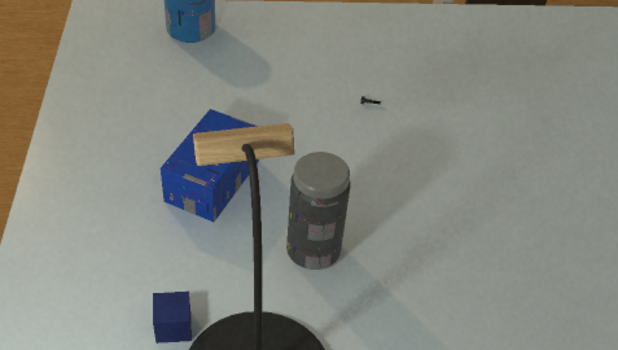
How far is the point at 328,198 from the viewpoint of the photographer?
88.5 centimetres

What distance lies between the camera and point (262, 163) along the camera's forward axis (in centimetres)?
109.8

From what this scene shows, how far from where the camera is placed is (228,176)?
1011mm

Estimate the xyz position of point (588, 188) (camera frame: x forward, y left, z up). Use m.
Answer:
(1.102, -0.373, -0.019)

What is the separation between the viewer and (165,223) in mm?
1014

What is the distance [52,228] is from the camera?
99.6 centimetres

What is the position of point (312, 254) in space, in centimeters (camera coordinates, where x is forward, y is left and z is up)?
(94.9, -0.4, -9.5)

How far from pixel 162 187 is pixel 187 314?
0.685 ft

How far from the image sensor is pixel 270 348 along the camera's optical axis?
2.873 feet

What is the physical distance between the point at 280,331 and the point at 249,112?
0.391 meters

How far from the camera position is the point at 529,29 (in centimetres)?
134.7

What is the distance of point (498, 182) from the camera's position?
1.101 metres

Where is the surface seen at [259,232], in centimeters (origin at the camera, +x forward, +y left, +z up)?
(70.4, 4.4, -5.1)

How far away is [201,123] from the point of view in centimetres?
105.2
